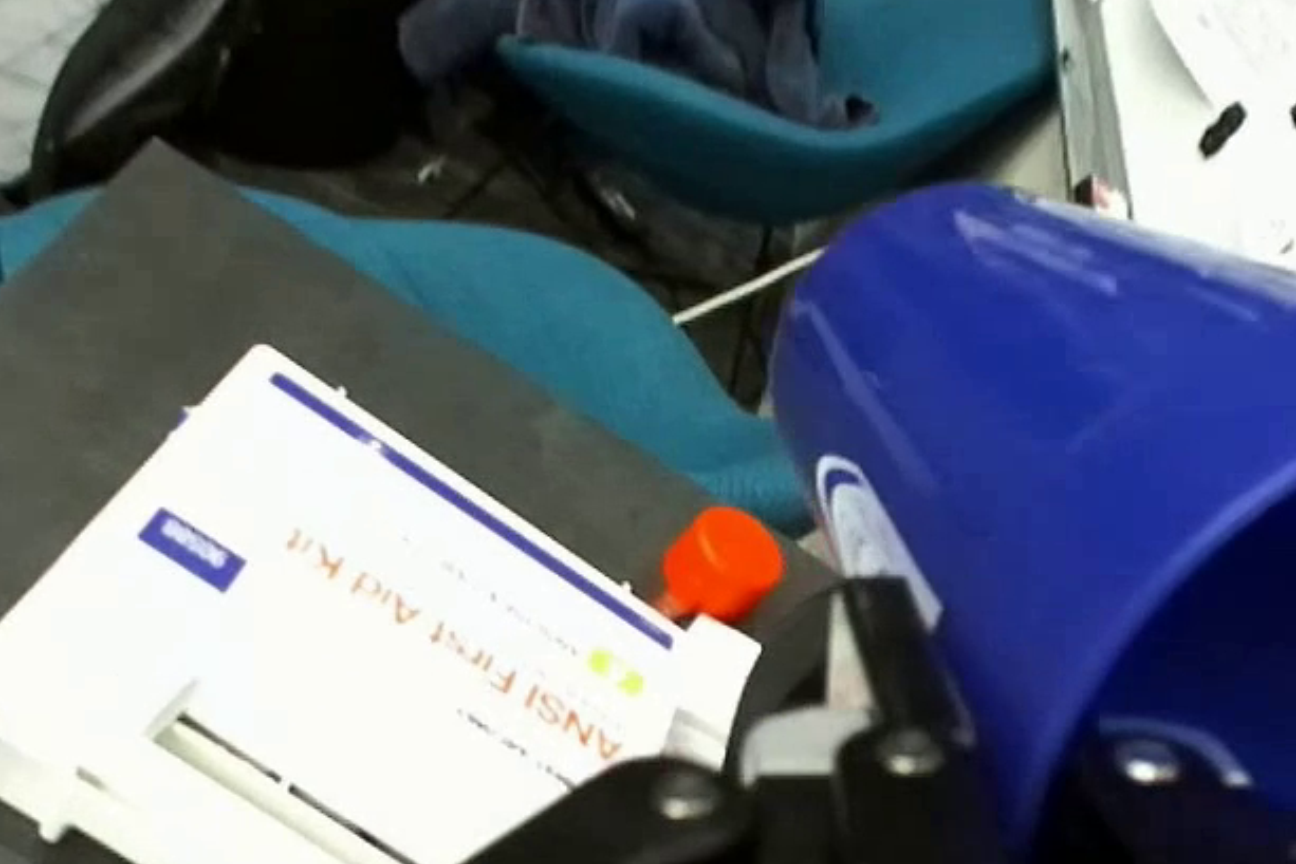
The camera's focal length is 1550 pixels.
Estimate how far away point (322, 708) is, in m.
0.55
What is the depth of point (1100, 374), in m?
0.15
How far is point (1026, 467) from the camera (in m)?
0.15
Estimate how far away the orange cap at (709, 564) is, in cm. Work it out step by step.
Real span ≈ 5.1 cm
Opposite edges: (681, 536), (753, 608)
Span in the image = √((753 − 681)² + (608 − 536)²) = 102 px
Distance from the camera = focal length × real span / span in the image = 1550 × 5.1 / 102 = 77.5 cm
